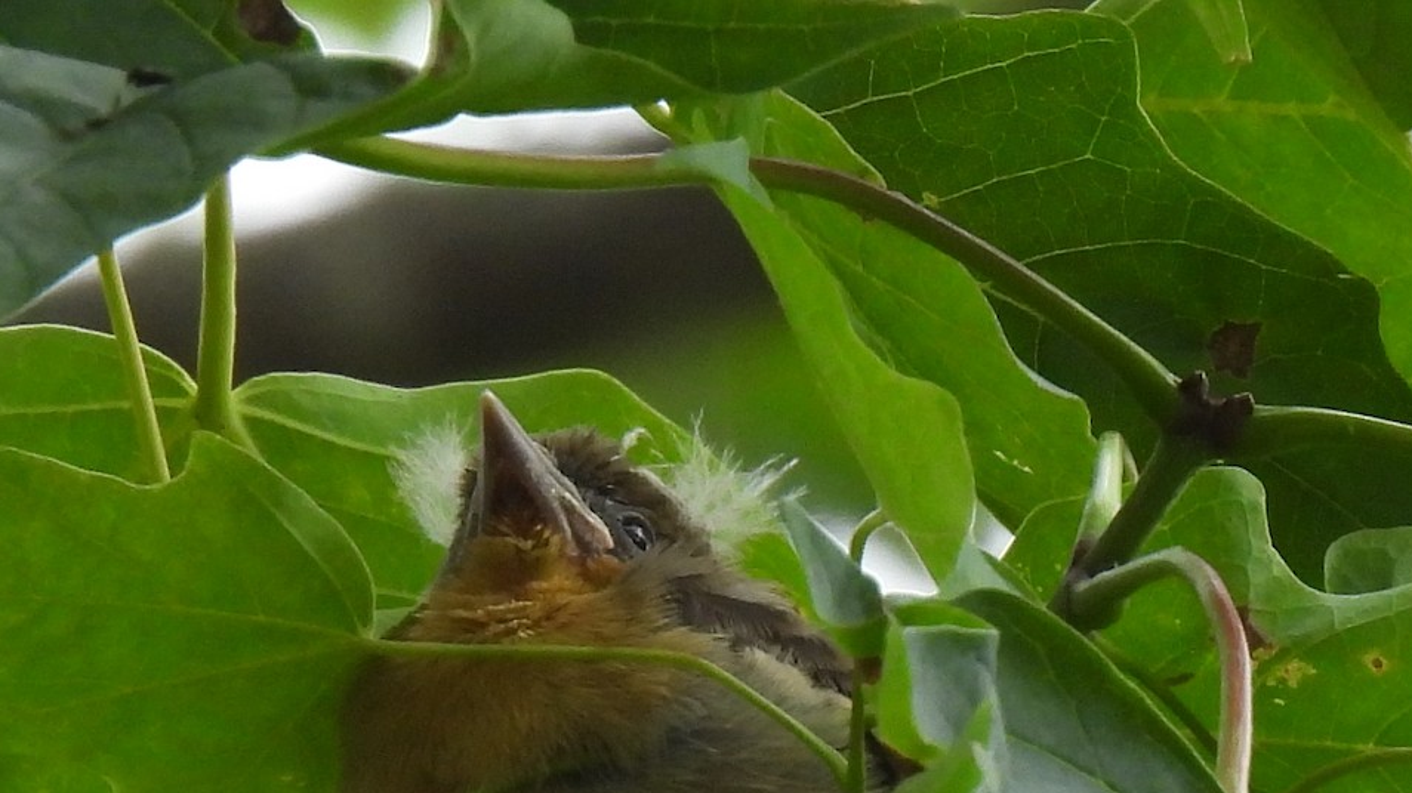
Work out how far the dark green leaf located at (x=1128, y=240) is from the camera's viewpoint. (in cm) I'd say 46.0 centimeters.
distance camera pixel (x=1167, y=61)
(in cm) 47.3 centimeters.
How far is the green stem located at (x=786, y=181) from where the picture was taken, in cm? About 40.5 centimeters from the camera.
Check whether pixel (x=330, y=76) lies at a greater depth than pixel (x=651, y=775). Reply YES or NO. NO
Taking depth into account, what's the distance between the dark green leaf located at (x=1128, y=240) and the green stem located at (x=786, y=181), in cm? My estimate is 6.7 centimeters.
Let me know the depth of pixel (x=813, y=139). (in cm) The camera is 44.8 centimeters from pixel (x=813, y=139).
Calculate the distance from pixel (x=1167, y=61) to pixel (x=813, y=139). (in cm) ~5.1 centimeters
